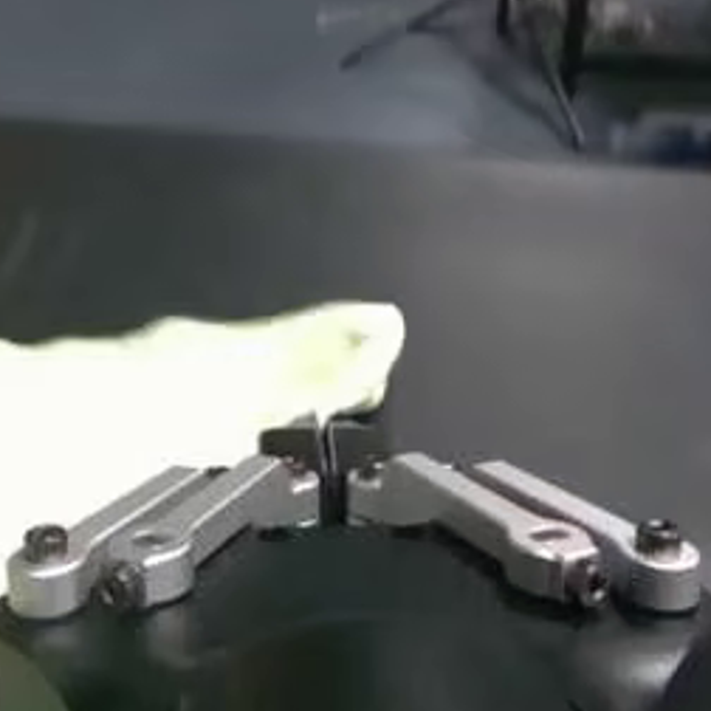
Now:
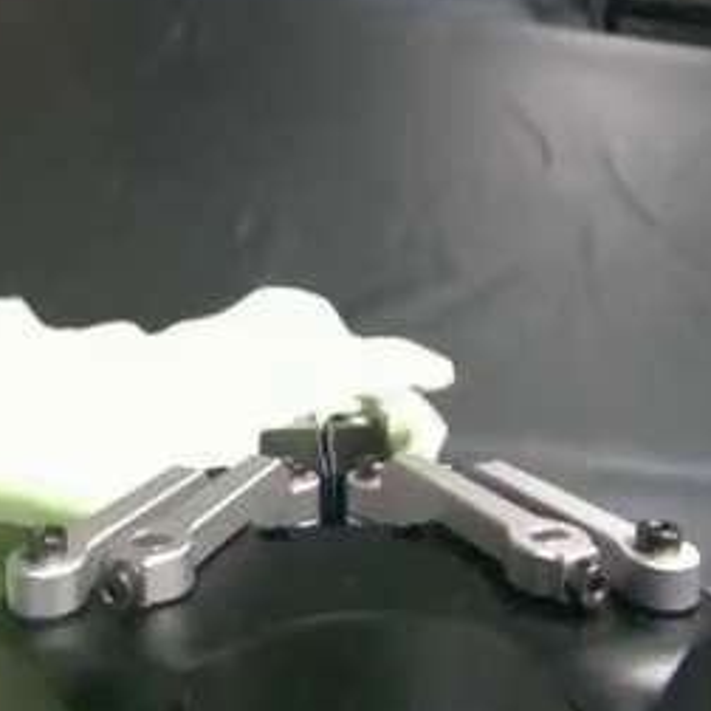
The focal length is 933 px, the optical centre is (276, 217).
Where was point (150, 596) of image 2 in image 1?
moved
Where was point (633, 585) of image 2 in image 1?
on the gripper
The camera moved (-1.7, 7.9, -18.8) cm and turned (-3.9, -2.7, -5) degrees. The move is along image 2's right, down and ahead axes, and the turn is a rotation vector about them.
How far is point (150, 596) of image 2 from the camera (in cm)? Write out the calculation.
Same point in image 1: it moved, so can't triangulate
Depth ≈ 15.1 cm
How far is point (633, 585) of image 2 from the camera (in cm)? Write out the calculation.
Same point in image 1: it moves with the camera, so can't triangulate
Depth ≈ 15.1 cm
